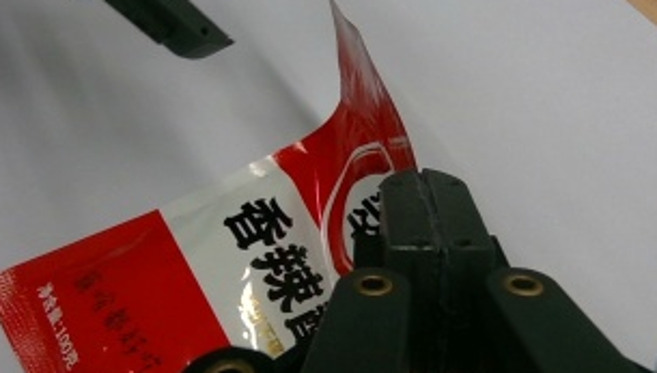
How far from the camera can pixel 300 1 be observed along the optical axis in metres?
0.314

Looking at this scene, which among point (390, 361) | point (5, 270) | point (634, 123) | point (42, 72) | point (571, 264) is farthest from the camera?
point (634, 123)

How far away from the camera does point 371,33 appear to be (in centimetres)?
30.4

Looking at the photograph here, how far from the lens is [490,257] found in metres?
0.078

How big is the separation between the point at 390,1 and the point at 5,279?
270 mm

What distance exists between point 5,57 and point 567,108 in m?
0.323

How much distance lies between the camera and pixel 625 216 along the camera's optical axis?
24.4 cm

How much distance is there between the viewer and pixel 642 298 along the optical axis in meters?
0.219

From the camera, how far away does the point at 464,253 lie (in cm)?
7.8

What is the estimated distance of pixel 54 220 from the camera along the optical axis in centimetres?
21.7

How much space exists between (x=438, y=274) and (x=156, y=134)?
20.1cm

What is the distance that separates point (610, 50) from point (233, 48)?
265mm

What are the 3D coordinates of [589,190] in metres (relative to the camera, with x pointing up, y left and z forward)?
(-0.003, -0.148, 0.251)

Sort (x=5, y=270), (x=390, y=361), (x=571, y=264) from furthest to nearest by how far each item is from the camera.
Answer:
1. (x=571, y=264)
2. (x=5, y=270)
3. (x=390, y=361)

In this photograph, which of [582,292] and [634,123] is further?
[634,123]

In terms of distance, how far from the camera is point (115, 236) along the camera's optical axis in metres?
0.210

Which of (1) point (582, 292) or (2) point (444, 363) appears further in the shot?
(1) point (582, 292)

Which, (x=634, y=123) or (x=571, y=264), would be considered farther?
(x=634, y=123)

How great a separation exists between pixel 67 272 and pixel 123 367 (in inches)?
2.01

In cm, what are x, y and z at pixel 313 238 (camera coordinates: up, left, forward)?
(-2.4, 0.6, 21.7)

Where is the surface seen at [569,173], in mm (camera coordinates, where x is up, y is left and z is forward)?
(7, -139, 256)

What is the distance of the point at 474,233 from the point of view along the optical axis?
0.083 m

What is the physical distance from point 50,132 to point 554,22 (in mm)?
330
